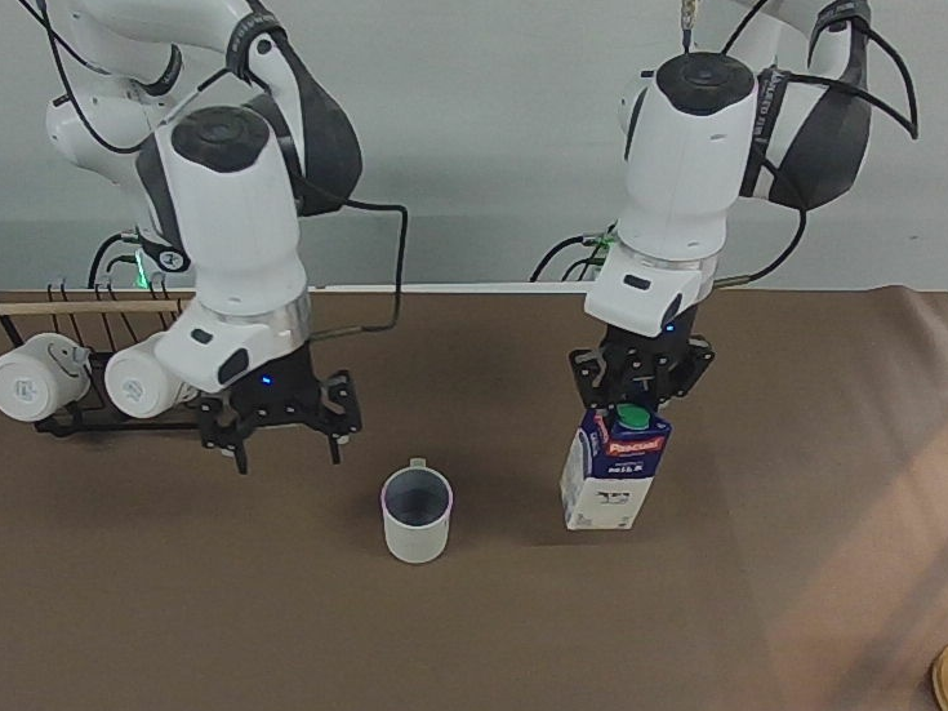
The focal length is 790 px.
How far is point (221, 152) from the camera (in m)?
0.536
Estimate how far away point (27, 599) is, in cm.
93.2
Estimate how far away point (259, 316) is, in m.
0.614
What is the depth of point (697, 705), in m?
0.877
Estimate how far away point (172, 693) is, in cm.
87.4
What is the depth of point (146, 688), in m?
0.876
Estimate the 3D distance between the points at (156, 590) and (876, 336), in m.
1.097
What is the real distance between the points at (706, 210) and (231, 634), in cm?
67.1
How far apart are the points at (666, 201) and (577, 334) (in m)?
0.616
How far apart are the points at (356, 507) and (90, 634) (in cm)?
34.3
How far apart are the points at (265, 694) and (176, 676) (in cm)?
10.2
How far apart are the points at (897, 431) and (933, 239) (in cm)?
121.7
